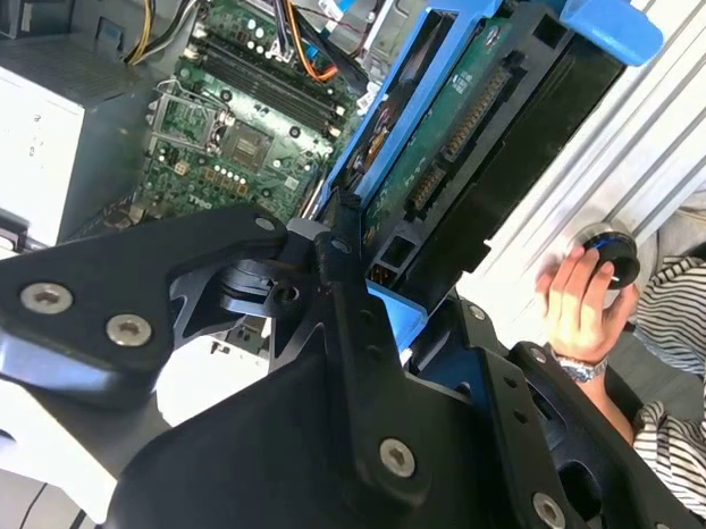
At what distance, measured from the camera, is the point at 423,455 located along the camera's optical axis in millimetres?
69

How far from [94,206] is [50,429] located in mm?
406

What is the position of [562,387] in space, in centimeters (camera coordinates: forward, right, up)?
(11.1, 5.2, -3.1)

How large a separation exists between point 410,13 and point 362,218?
336 millimetres

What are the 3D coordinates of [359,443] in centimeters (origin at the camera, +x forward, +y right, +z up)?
(6.6, 0.1, -2.6)

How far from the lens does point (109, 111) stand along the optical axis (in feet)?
1.150

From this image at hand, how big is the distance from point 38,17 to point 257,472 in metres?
0.462

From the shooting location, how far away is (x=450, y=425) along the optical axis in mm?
87

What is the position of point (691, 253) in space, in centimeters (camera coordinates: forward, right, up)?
(72.4, 55.4, 1.8)

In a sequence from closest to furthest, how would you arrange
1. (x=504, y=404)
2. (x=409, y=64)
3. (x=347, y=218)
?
1. (x=504, y=404)
2. (x=347, y=218)
3. (x=409, y=64)

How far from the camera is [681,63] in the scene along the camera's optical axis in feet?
1.380

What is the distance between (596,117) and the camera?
450 mm

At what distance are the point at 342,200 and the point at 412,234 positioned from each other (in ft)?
0.130

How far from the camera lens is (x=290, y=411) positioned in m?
0.074

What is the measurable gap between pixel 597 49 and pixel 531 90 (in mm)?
15

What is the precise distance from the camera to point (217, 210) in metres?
0.107

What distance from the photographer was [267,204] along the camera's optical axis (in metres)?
0.497

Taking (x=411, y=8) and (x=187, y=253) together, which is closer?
(x=187, y=253)

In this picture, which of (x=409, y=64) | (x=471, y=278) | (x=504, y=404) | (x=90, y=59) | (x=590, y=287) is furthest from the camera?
(x=471, y=278)

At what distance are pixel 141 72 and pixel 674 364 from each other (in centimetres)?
95.4

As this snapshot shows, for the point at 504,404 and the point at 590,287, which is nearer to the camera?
the point at 504,404

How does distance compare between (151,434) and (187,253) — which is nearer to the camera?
(151,434)

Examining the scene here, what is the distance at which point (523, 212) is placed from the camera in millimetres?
508
